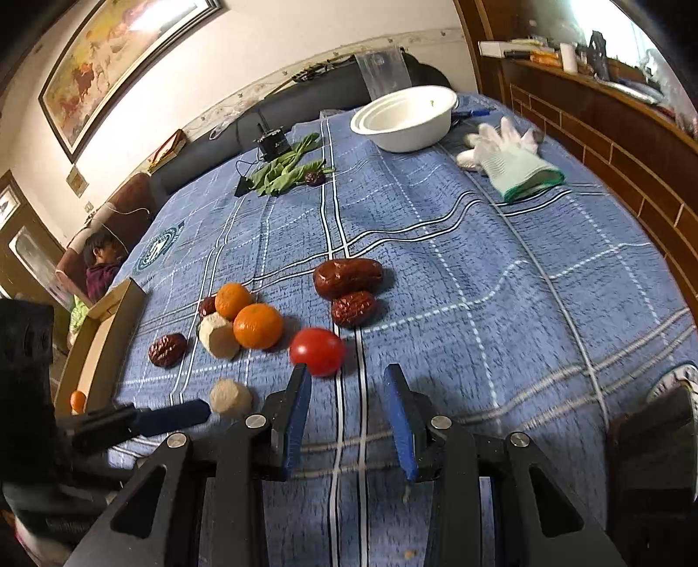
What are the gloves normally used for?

They are worn to protect the hands while working.

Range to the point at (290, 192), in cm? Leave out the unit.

33.9

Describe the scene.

A table covered with a blue plaid cloth holds small fruits, wrinkled dates, green leaves, a white bowl and a pair of gloves. Black gripper fingers reach in from the bottom of the view. Behind the table are a dark sofa, a framed picture on the wall and a cluttered ledge.

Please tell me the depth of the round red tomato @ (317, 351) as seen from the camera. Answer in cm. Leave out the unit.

14.7

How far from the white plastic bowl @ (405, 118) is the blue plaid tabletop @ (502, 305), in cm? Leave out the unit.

33.6

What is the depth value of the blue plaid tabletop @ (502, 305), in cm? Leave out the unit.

13.9

